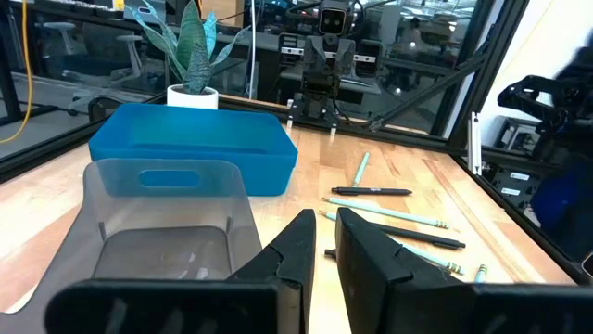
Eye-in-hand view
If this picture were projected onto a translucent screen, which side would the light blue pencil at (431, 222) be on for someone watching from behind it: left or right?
left
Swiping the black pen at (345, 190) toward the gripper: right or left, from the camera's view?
left
